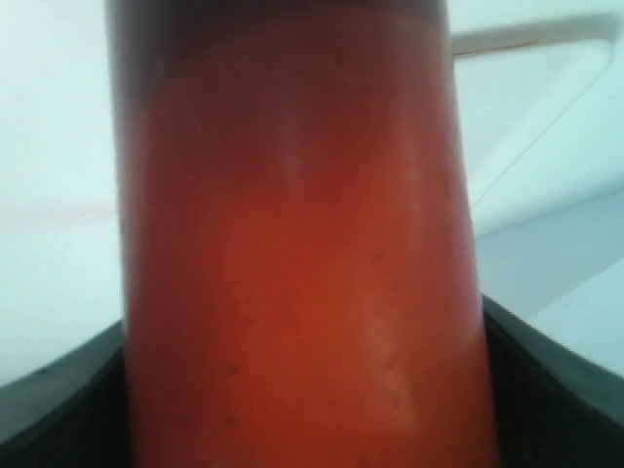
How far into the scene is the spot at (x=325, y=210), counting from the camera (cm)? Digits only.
7.1
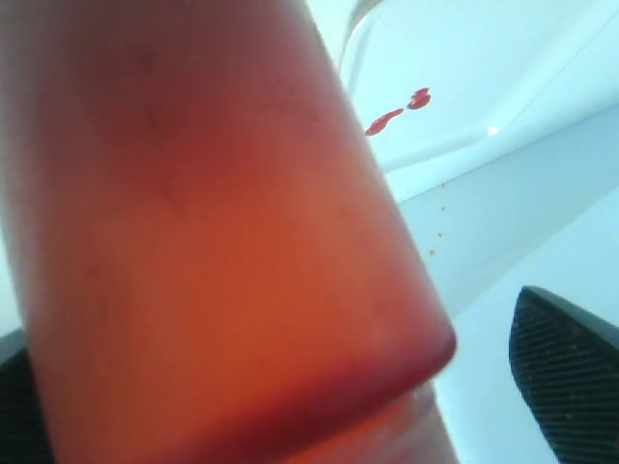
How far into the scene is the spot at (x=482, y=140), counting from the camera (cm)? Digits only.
50.6
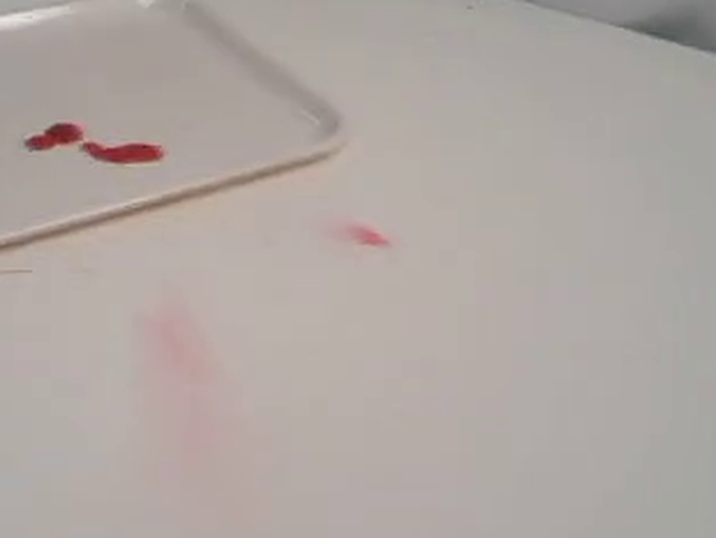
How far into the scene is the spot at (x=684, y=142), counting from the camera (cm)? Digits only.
61.5
